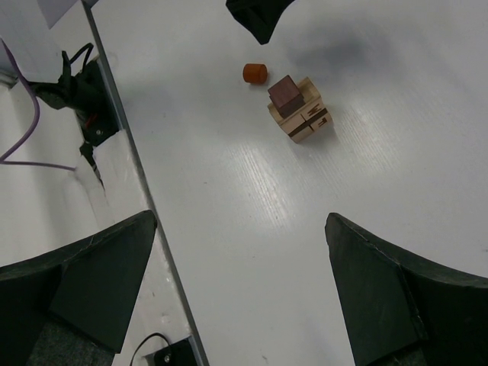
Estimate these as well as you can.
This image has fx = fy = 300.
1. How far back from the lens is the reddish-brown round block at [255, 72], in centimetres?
Looks like 46.0 cm.
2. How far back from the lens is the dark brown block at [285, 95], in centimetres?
Looks like 33.0 cm.
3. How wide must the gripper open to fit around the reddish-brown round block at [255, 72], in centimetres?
It's about 3.8 cm across.
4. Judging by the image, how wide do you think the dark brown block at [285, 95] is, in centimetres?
roughly 3.1 cm
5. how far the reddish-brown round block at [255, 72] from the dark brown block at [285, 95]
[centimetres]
My estimate is 15.2 cm.
